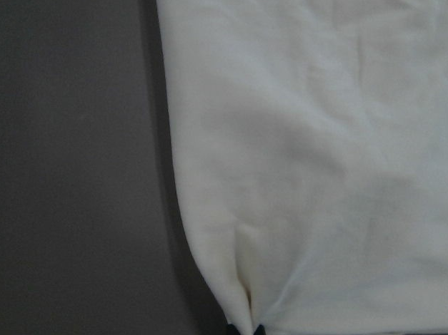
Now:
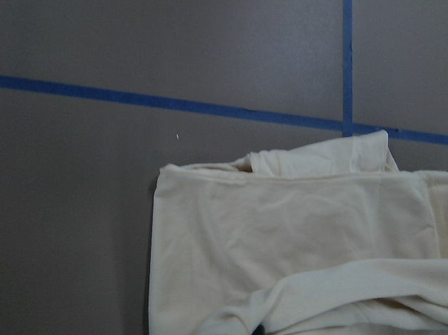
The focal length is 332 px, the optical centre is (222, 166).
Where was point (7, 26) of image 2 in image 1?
out of view
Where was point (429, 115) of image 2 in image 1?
out of view
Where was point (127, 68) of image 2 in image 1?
out of view
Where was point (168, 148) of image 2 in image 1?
out of view
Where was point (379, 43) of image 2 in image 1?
out of view
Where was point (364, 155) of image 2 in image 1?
out of view
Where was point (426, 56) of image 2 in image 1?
out of view
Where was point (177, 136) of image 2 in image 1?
out of view
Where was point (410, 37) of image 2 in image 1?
out of view
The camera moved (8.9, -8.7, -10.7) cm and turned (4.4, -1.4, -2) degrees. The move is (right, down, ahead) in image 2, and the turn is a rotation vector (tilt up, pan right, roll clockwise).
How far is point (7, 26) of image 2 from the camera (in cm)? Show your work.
Match in image 1: out of view, so can't triangulate
Depth by eye ≈ 27.7 cm
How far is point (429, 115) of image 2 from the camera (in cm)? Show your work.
Match in image 1: out of view, so can't triangulate
Depth by eye ≈ 33.4 cm
